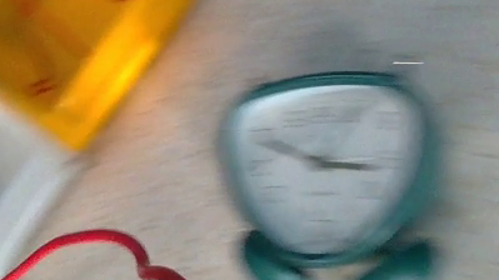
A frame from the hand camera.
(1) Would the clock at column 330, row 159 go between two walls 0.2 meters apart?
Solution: yes
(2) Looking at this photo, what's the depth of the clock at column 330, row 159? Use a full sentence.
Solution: Measured from the camera, the clock at column 330, row 159 is 19.8 centimeters away.
